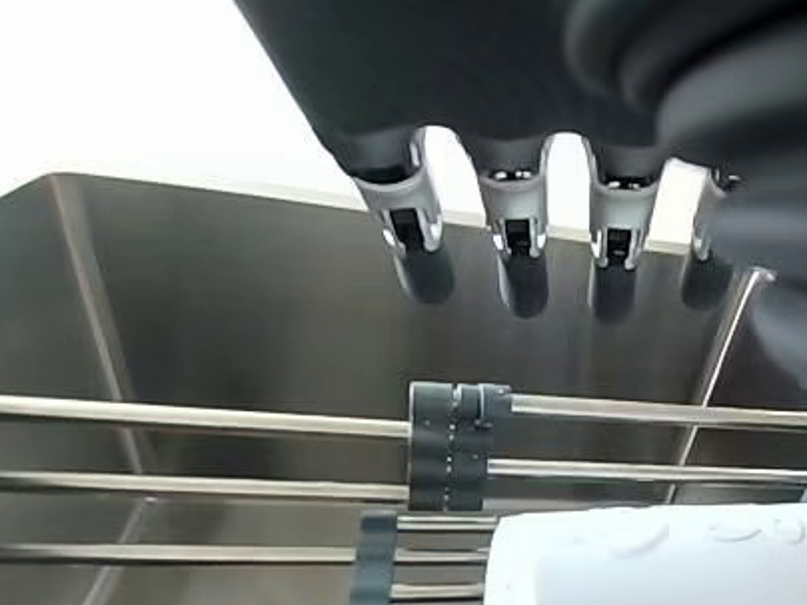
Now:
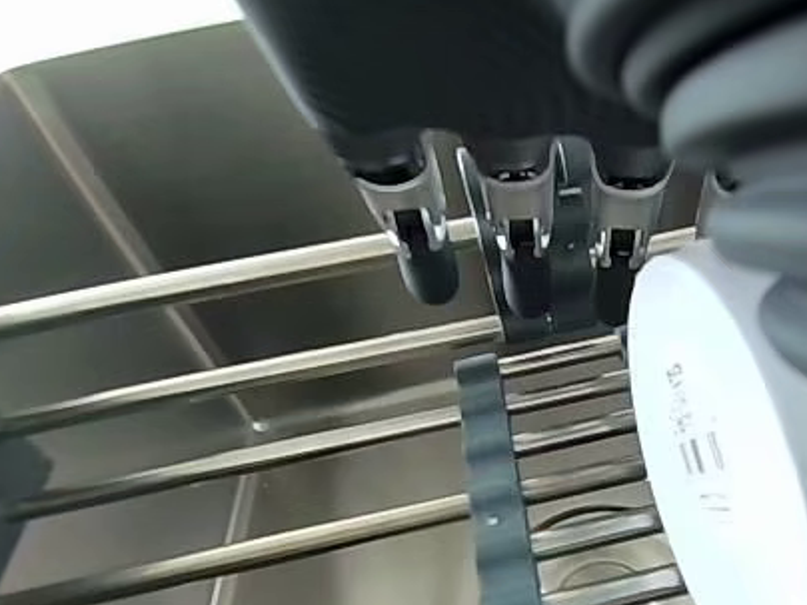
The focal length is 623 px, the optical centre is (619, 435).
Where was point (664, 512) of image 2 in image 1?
out of view
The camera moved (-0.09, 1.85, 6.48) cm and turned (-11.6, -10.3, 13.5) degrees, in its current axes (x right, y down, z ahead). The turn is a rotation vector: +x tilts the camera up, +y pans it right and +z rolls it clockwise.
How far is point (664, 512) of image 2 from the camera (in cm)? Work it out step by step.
Same point in image 1: out of view, so can't triangulate
Estimated depth: about 14.4 cm
